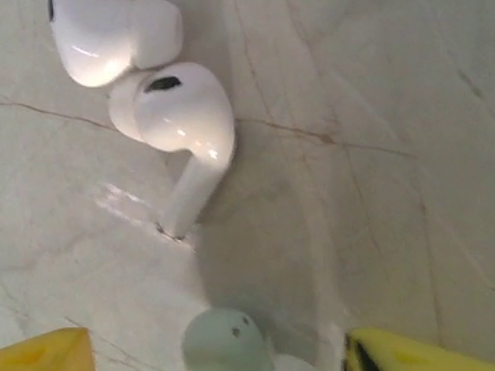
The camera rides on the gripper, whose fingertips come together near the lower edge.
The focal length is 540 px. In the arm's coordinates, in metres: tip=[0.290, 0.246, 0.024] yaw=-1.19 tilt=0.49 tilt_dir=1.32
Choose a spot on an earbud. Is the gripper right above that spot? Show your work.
Earbud: at (104, 36)
Going straight down, the gripper lands at: (226, 344)
Error right in the picture ~ -0.019 m
Error up in the picture ~ 0.055 m
Picture right, in the arm's axes = (cos(yaw), sin(yaw)) = (cos(-1.19), sin(-1.19)) = (0.372, -0.928)
Picture up, in the arm's axes = (-sin(yaw), cos(yaw)) = (0.928, 0.372)
Move = error right * picture right + error up * picture up = -0.019 * (0.372, -0.928) + 0.055 * (0.928, 0.372) = (0.044, 0.038) m
New position = tip + move = (0.290, 0.246) + (0.044, 0.038) = (0.334, 0.284) m
Length of the move = sqrt(0.044**2 + 0.038**2) = 0.058 m
Lined up (within 0.02 m)? 0.058 >= 0.02, so no
